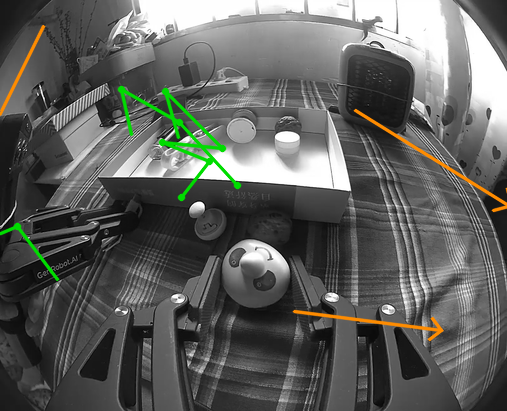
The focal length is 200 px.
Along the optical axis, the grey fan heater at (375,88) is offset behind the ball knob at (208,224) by 2.1 in.
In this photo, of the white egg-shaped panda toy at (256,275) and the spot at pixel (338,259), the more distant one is the spot at pixel (338,259).
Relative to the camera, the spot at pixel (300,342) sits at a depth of 3.6 in.
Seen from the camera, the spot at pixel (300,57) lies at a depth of 16.4 in.
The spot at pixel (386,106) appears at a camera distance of 7.7 in.
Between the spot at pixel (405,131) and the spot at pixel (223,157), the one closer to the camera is the spot at pixel (223,157).
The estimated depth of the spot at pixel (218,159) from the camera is 8.2 in.
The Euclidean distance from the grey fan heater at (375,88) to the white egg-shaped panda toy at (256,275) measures 10.9 in.
